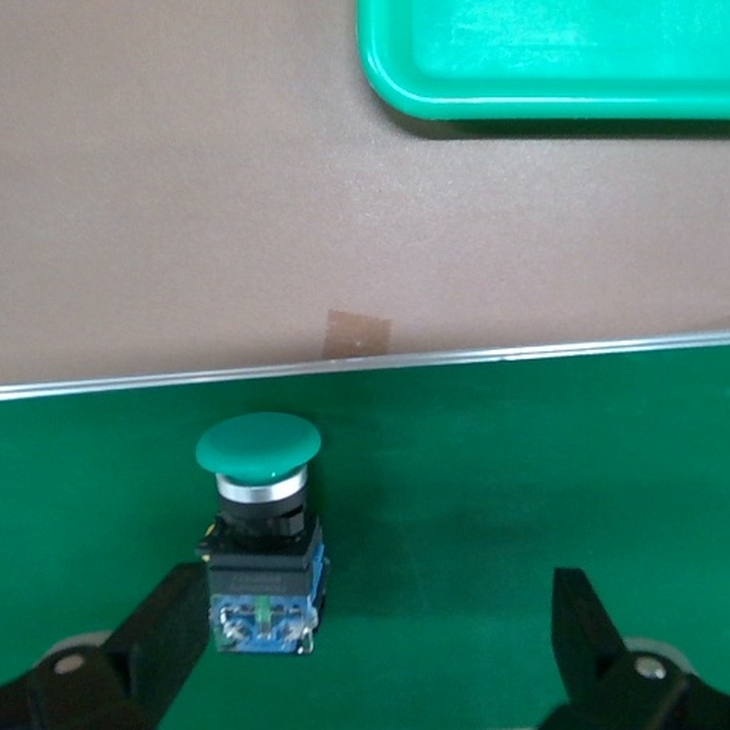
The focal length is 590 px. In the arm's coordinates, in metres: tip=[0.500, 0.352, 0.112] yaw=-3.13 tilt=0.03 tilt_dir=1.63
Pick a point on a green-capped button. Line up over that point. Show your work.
Green-capped button: at (260, 533)
Where the gripper would land: (393, 511)
Gap right in the image: about -0.040 m
Gap up in the image: about 0.004 m
Image right, in the arm's axes = (cos(yaw), sin(yaw)) = (cos(-3.13), sin(-3.13)) = (-1.000, -0.012)
Image up, in the arm's axes = (-sin(yaw), cos(yaw)) = (0.012, -1.000)
Move = gap right * image right + gap up * image up = -0.040 * (-1.000, -0.012) + 0.004 * (0.012, -1.000) = (0.040, -0.004) m
Target = tip + move = (0.500, 0.352) + (0.040, -0.004) = (0.540, 0.348) m
Distance to move = sqrt(0.040^2 + (-0.004)^2) = 0.040 m
Lined up before the move (within 0.02 m)? 0.040 >= 0.02, so no
